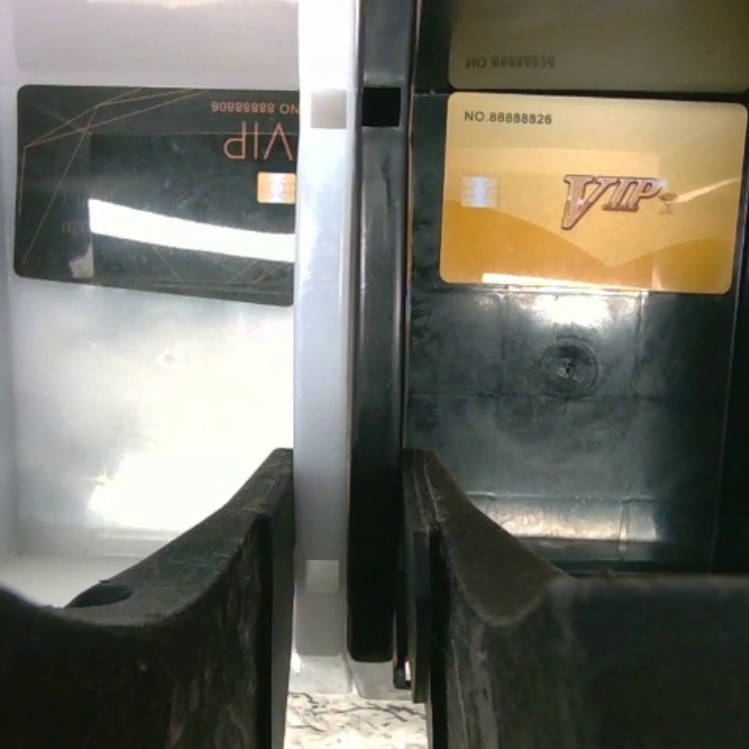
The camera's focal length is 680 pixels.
[request] To stack the black VIP card at <158, 183> on top of the gold-yellow card at <593, 183>, which way across the picture must the black VIP card at <158, 183> be moved, right or left?
[reply] right
[request] If this photo were flipped vertically, which side would the black VIP card at <158, 183> be on, right or left?
[reply] left
